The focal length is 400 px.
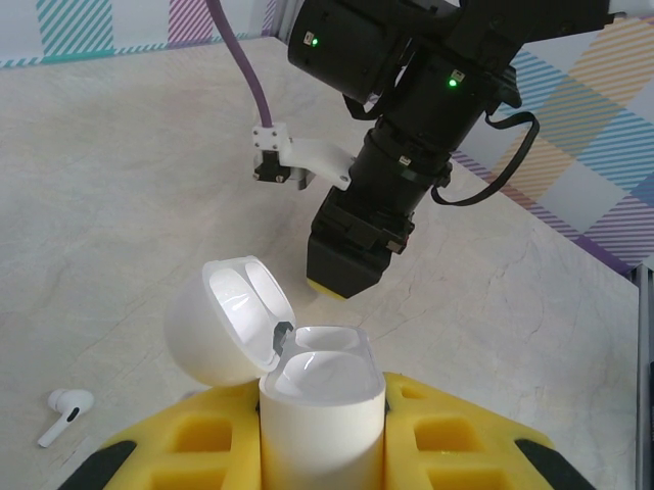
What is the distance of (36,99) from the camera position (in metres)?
0.400

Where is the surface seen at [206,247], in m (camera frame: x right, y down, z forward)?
(-0.099, 0.001, 0.349)

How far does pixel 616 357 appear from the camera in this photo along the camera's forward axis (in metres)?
0.436

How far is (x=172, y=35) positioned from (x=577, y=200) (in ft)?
2.191

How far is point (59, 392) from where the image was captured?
23.3 centimetres

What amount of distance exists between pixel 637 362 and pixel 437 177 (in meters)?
0.368

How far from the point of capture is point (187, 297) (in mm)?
61

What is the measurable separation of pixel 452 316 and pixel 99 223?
329mm

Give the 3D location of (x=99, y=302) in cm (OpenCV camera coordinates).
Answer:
(-15.7, 4.0, 28.3)

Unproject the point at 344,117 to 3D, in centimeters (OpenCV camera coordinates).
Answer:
(3.5, -19.2, 59.8)

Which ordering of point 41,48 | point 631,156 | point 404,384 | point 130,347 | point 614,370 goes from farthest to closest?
1. point 631,156
2. point 41,48
3. point 614,370
4. point 130,347
5. point 404,384

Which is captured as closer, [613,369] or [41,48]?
[613,369]

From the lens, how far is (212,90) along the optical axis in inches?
20.61

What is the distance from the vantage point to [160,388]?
259 mm

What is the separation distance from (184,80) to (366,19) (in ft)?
1.197

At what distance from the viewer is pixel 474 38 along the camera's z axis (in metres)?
0.200

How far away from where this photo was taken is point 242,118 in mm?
503

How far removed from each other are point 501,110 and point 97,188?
0.574m

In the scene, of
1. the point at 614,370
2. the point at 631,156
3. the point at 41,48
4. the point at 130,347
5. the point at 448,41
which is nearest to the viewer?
the point at 448,41

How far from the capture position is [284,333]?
8.7 centimetres

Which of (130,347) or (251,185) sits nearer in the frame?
(130,347)

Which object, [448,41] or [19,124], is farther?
[19,124]

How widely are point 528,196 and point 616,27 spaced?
0.251 m
